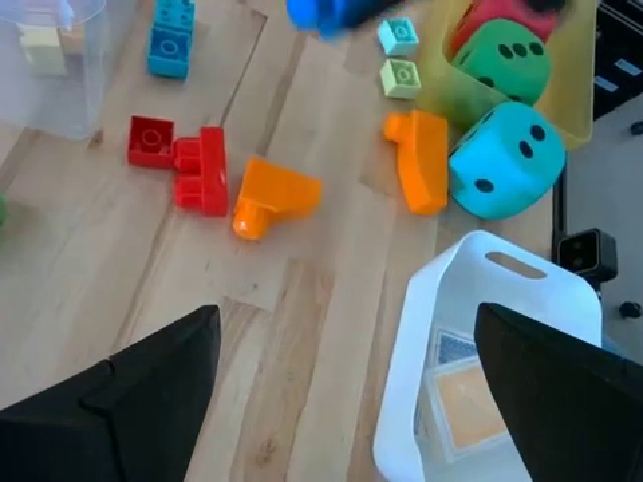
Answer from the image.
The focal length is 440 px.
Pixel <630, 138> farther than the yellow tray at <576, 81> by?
162.4 cm.

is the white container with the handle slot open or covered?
open, no lid on

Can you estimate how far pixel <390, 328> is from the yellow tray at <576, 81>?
36.1 cm.

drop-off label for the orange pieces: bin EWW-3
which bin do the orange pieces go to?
bin EWW-3

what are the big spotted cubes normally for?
rolling numbers in games

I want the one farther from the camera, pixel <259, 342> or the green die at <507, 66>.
The green die at <507, 66>.

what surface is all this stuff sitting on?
It's on a light wooden tabletop.

